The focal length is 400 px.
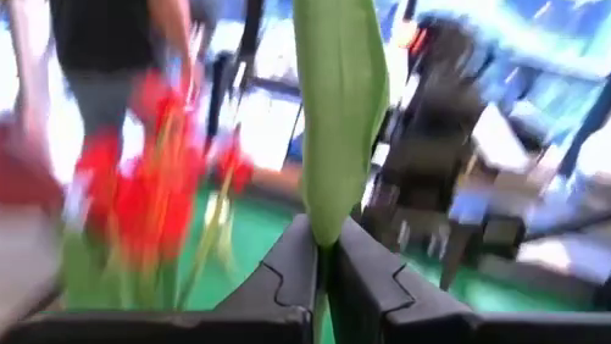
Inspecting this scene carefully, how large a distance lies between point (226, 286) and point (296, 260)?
19.08 inches

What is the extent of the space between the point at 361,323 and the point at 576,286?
2.500 ft

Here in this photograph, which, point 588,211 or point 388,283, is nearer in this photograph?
point 388,283

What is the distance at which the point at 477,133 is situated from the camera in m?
0.375

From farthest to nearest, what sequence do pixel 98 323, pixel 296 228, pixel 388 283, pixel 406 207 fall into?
pixel 406 207
pixel 296 228
pixel 388 283
pixel 98 323

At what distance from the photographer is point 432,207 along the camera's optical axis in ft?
1.245

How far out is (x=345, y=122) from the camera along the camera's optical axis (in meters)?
0.080

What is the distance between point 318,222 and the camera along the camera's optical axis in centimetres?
8.6

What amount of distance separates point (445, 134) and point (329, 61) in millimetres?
329

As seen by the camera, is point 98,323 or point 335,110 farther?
point 335,110

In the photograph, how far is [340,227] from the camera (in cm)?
9.0

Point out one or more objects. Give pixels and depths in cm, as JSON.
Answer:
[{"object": "green flower stem", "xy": [338, 86], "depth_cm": 7.7}]

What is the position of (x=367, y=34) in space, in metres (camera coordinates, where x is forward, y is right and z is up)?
(0.075, 0.012, 0.026)

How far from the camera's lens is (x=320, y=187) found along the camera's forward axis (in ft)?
0.274

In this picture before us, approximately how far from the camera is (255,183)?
0.740 m

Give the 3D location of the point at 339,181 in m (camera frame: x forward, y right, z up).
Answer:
(0.084, 0.007, -0.002)

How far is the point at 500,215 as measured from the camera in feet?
1.201

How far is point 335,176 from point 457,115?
0.330m
